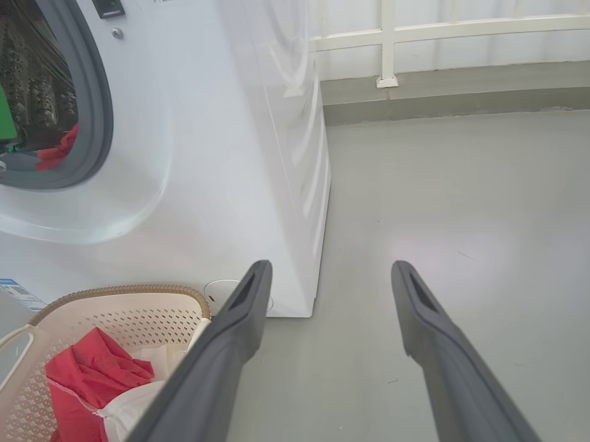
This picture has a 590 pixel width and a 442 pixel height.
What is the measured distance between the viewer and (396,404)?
34.5 cm

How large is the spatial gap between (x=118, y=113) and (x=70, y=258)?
25.6cm

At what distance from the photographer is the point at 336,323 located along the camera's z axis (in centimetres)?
45.9

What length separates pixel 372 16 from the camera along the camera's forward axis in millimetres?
904

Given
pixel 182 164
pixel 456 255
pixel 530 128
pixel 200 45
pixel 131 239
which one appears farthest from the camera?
pixel 530 128

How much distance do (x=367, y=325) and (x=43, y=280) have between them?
51.2cm

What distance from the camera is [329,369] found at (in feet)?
1.331

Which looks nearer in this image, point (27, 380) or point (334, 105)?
point (27, 380)

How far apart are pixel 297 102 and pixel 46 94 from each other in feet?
1.607

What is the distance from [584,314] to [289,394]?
419 millimetres

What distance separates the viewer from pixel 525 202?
1.853 feet

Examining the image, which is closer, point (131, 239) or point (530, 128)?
point (131, 239)

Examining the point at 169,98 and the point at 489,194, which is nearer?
the point at 169,98

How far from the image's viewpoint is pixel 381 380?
37.3cm

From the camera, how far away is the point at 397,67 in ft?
3.387

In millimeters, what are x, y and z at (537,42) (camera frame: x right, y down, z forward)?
(758, -565, 899)

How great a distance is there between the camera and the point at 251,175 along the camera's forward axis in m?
0.293

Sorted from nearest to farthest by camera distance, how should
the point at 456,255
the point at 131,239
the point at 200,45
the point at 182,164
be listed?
the point at 200,45, the point at 182,164, the point at 131,239, the point at 456,255

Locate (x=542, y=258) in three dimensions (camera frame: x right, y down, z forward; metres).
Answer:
(0.407, 0.060, 0.454)

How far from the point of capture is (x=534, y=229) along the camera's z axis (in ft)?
1.664

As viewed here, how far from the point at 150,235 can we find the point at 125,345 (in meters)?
0.235

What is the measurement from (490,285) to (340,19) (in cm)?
86.4

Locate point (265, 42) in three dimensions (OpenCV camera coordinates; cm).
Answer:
(-2.6, -16.4, 29.3)
